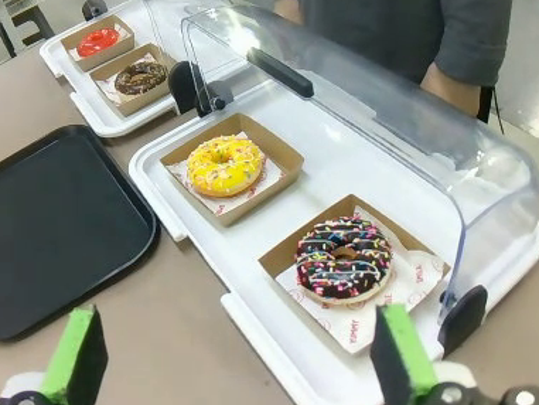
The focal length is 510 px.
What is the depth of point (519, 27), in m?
2.088
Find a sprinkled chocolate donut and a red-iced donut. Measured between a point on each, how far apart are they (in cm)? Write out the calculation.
Sprinkled chocolate donut: pixel (345, 254), depth ≈ 45.9 cm
Red-iced donut: pixel (99, 38), depth ≈ 97.2 cm
Gap across the image ≈ 47.9 cm
Depth gap = 97.2 - 45.9 = 51.3 cm
Distance = √(gap across the image² + depth gap²) = √(47.9² + 51.3²) = 70.2 cm
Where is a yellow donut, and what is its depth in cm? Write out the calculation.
Location: (225, 163)
Opposite edges: (187, 166), (262, 166)
Span in pixels = 262 - 187 = 75 px
True span ≈ 8.9 cm
Distance = focal length × true span / span in pixels = 510 × 8.9 / 75 = 60.5 cm
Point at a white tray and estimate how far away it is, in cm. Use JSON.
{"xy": [333, 385], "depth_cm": 40.0}
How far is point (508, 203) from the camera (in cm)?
33.5
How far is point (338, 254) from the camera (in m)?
0.462
